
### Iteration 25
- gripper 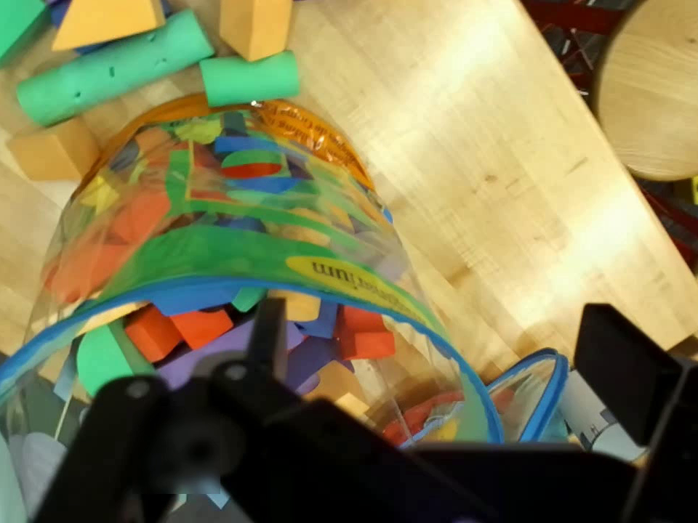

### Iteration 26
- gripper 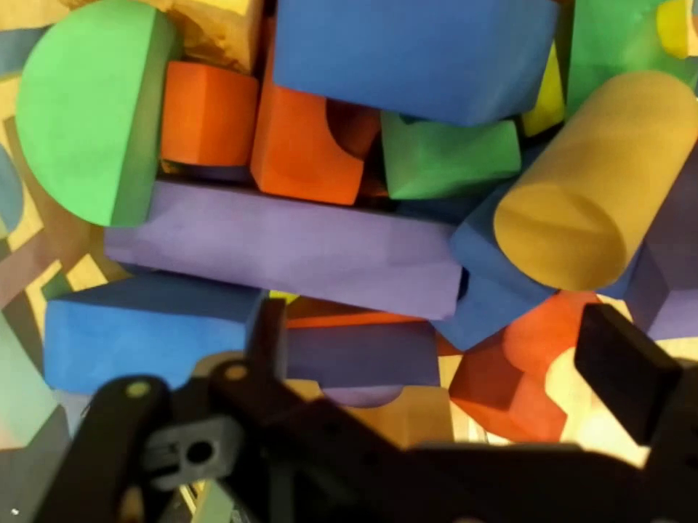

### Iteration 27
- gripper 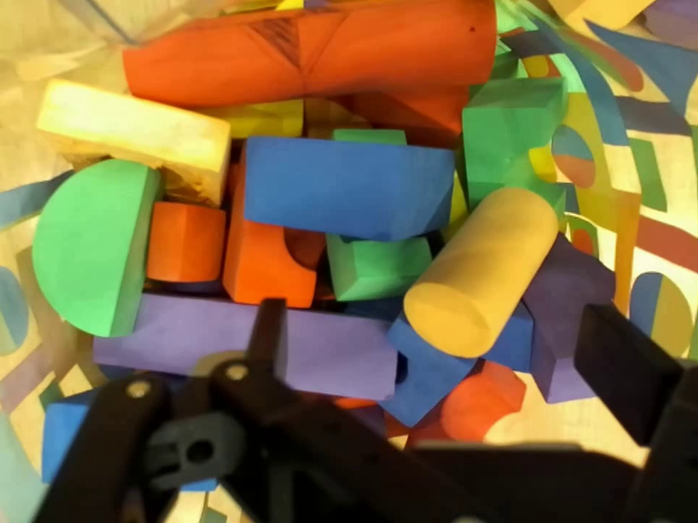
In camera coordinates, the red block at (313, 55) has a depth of 0.218 meters.
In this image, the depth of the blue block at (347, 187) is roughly 0.219 meters.
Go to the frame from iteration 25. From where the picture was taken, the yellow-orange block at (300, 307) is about 0.371 meters away.
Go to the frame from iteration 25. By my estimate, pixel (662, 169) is 0.946 meters from the camera.
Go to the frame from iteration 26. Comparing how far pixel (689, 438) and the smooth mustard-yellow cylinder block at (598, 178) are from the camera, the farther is the smooth mustard-yellow cylinder block at (598, 178).
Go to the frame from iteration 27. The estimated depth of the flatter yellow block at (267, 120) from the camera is 0.259 meters.
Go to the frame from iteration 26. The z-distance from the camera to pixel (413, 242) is 0.207 meters.
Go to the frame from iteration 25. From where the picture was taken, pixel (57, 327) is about 0.210 meters away.
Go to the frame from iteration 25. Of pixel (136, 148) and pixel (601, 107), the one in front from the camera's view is pixel (136, 148).
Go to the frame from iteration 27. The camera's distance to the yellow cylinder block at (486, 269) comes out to 0.214 meters.
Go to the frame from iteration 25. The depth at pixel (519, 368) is 0.556 meters.
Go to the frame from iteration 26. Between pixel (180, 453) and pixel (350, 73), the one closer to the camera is pixel (180, 453).
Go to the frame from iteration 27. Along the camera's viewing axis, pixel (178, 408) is 0.108 meters out.
